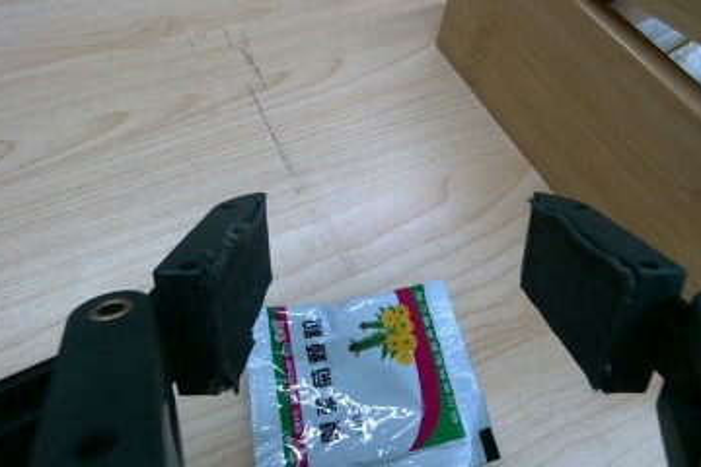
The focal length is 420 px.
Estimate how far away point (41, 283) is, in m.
0.16
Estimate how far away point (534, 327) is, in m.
0.17
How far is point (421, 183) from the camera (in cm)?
20.4
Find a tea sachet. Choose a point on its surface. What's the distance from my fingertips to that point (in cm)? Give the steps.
Where the fingertips would meet: pixel (407, 241), depth ≈ 11.2 cm
Tea sachet: pixel (367, 380), depth ≈ 14.9 cm
Ahead = object depth − fingertip depth = 14.9 − 11.2 = 3.7 cm
Right of the fingertips ≈ -1.1 cm
Down from the fingertips ≈ 5.0 cm
Total distance = √(ahead² + right² + down²) = √(3.7² + (-1.1)² + 5.0²) = 6.3 cm
